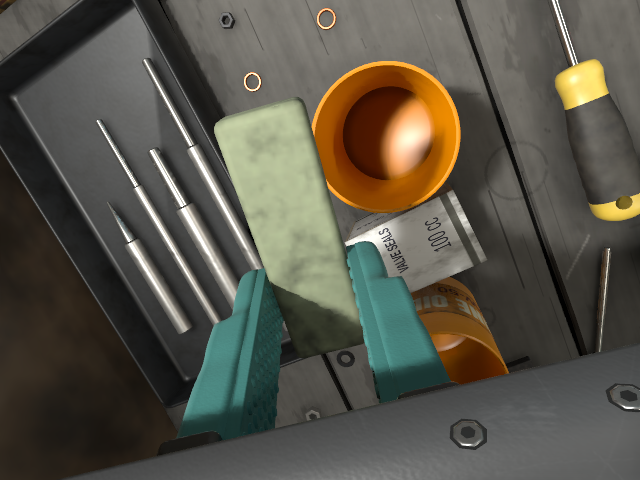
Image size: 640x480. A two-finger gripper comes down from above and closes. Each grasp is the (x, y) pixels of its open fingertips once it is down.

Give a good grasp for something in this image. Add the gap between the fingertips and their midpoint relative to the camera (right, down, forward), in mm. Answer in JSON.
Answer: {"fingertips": [[136, 274], [167, 258]], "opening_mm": 36, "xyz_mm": [-148, 23, 365]}

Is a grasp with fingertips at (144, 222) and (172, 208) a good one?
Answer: Yes

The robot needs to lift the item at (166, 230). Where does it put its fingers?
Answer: [[149, 231], [177, 216]]

